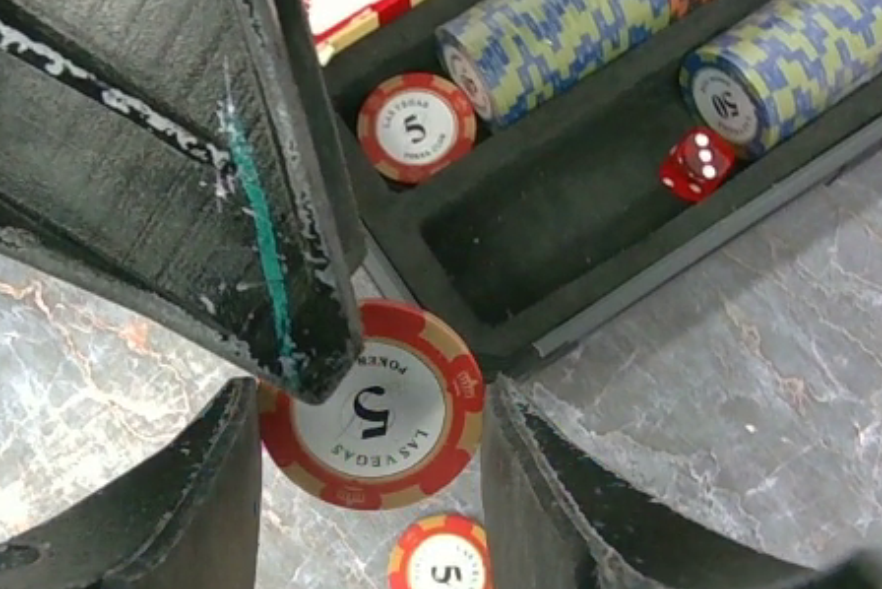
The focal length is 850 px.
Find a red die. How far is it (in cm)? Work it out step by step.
Location: (697, 166)
Opposite edges: (671, 190), (723, 139)
Size in the image = sqrt((723 - 671)**2 + (190 - 139)**2) = 73 px
Physical size ~ 2.2 cm
Distance from the camera = focal length * physical size / size in the image = 850 * 2.2 / 73 = 25.6 cm
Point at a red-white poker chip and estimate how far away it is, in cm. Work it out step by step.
Location: (420, 127)
Opposite edges: (388, 81), (442, 166)
Size in the image = sqrt((442 - 388)**2 + (166 - 81)**2) = 101 px
Physical size ~ 3.5 cm
Distance from the camera = focal length * physical size / size in the image = 850 * 3.5 / 101 = 29.5 cm
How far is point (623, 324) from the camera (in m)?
0.312
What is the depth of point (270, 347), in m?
0.120
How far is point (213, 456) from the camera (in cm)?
10.4
